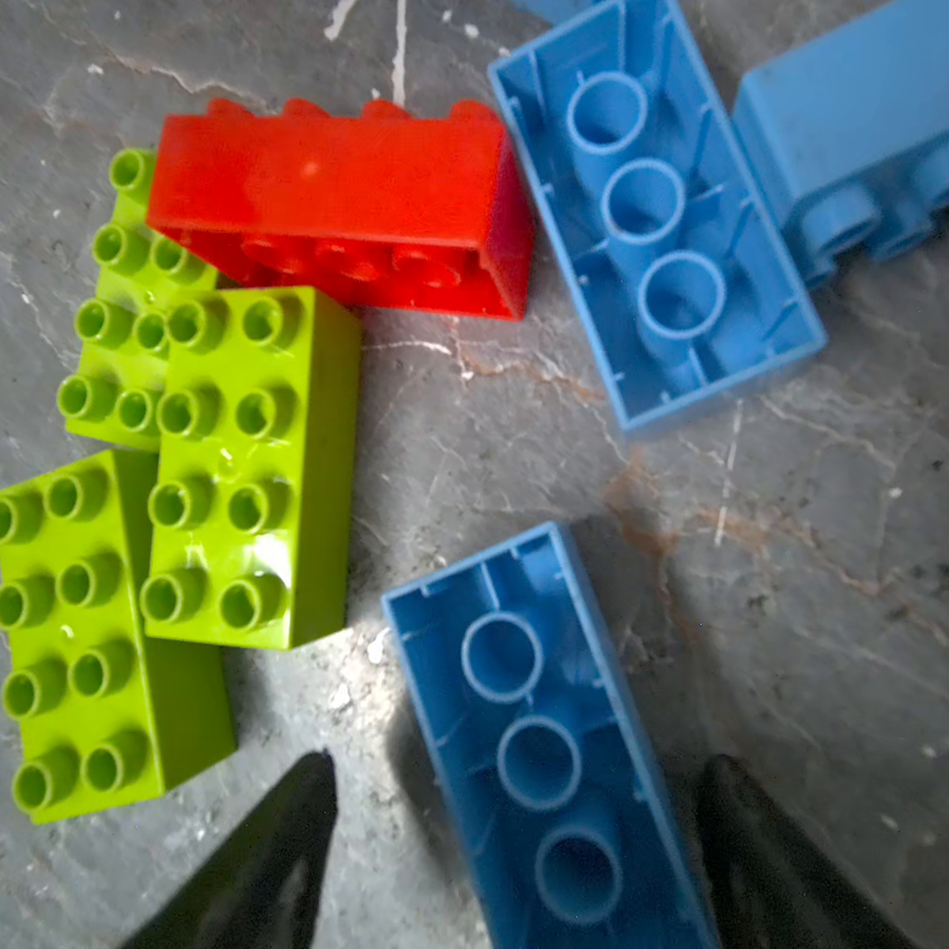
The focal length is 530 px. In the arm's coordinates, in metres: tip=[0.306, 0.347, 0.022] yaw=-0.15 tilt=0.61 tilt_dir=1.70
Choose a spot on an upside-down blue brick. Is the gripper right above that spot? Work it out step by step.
Upside-down blue brick: pixel (533, 722)
Going straight down, the gripper lands at: (514, 777)
Error right in the image ≈ 0.005 m
Error up in the image ≈ 0.012 m
Image right, in the arm's axes = (cos(yaw), sin(yaw)) = (cos(-0.15), sin(-0.15)) = (0.989, -0.149)
Image up, in the arm's axes = (-sin(yaw), cos(yaw)) = (0.149, 0.989)
Move = error right × image right + error up × image up = 0.005 × (0.989, -0.149) + 0.012 × (0.149, 0.989) = (0.007, 0.011) m
Target = tip + move = (0.306, 0.347) + (0.007, 0.011) = (0.313, 0.358) m
Length of the move = √(0.007² + 0.011²) = 0.013 m
Lined up (within 0.02 m)? 0.013 < 0.02, so yes
